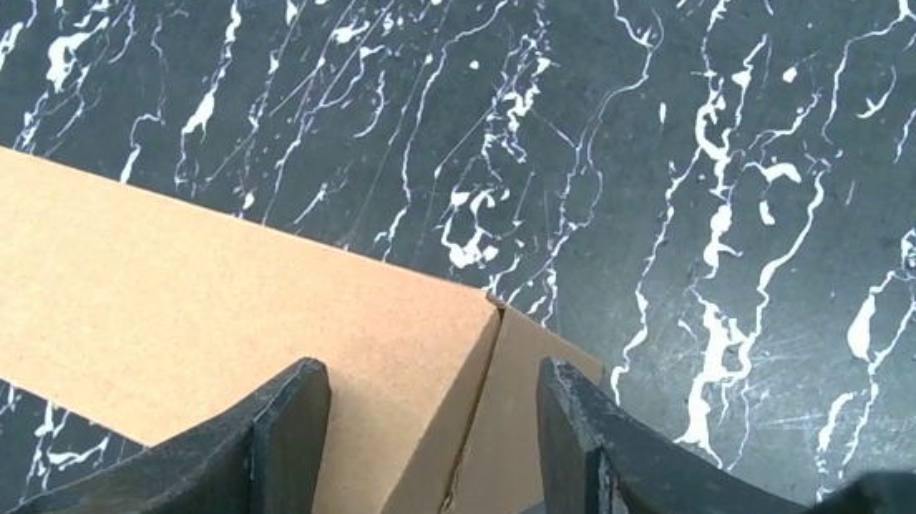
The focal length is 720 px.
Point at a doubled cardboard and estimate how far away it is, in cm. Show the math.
Location: (130, 300)
Edge pixels: (121, 433), (196, 208)
Apparent size = √((196 - 121)² + (433 - 208)²) = 237 px
Physical size ≈ 5.9 cm
Depth = focal length × physical size / apparent size = 720 × 5.9 / 237 = 17.9 cm
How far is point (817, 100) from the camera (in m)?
0.328
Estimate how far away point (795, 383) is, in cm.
30.8
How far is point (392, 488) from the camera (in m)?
0.140
